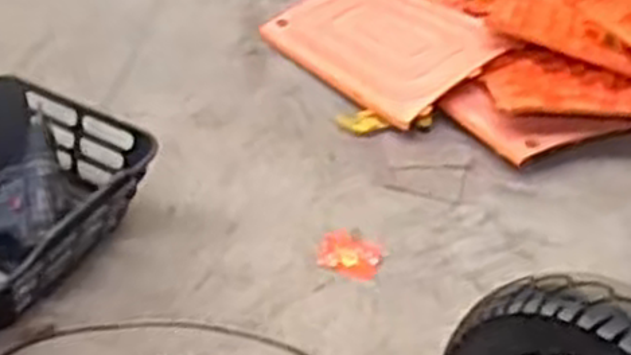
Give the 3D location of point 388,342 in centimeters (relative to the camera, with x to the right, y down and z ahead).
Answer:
(7.9, 18.1, 113.2)

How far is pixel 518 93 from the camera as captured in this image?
55.68 inches

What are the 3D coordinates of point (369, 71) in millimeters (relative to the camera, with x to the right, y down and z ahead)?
(79, -156, 1512)

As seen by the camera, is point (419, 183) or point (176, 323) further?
point (419, 183)

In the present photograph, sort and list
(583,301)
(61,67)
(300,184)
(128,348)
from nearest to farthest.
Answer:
(583,301) < (128,348) < (300,184) < (61,67)

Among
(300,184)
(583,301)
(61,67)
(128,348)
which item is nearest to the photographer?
(583,301)

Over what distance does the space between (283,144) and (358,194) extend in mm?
130

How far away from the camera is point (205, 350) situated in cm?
111.5

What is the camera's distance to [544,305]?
0.721m

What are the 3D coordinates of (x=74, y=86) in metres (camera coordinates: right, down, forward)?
(-0.346, -0.131, 1.452)

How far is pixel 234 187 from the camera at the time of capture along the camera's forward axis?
1312 mm

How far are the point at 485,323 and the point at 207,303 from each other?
18.24 inches

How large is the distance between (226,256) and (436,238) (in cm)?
26.2

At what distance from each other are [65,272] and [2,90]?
0.250 metres

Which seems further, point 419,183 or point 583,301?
point 419,183

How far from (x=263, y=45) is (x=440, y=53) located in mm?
273

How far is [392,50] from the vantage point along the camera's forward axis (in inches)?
60.52

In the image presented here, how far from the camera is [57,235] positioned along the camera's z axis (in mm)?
1075

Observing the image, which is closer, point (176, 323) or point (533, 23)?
point (176, 323)

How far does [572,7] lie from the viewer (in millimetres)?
1547

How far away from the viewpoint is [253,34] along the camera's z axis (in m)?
1.593

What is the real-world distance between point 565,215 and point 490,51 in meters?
0.293

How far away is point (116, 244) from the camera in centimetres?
123.0
